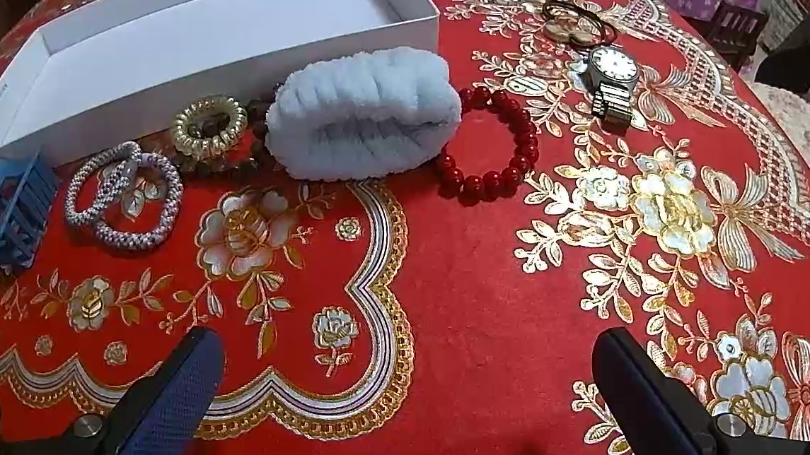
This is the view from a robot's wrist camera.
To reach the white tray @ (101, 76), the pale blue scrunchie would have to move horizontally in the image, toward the left.
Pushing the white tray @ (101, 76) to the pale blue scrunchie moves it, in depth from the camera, closer
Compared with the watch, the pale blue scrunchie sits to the left in the photo.
